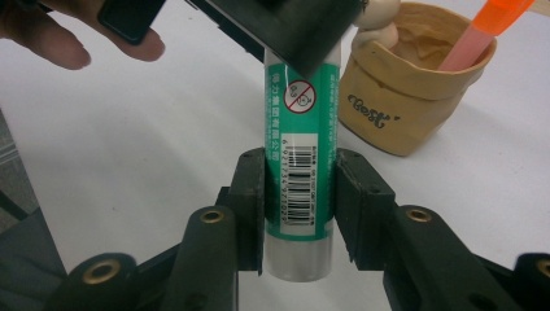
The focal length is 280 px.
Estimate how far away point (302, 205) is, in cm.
8.8
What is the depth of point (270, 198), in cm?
8.9
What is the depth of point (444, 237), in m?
0.061
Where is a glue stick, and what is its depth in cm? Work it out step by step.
Pixel: (300, 99)
Opposite edges: (267, 163), (334, 163)
Span in the image = 334 - 267 = 67 px
Physical span ~ 2.1 cm
Distance = focal length * physical span / span in the image = 280 * 2.1 / 67 = 8.8 cm
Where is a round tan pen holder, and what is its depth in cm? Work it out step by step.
Pixel: (400, 96)
Opposite edges: (367, 42), (455, 109)
Span in the image = sqrt((455 - 367)**2 + (109 - 42)**2) = 111 px
Physical span ~ 6.8 cm
Distance = focal length * physical span / span in the image = 280 * 6.8 / 111 = 17.2 cm
